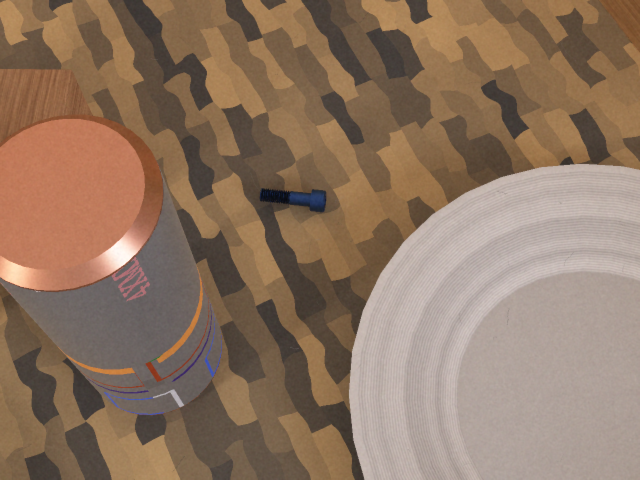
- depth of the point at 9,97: 0.351 metres
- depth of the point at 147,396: 0.323 metres
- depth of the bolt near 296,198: 0.380 metres
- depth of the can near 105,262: 0.232 metres
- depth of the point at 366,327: 0.342 metres
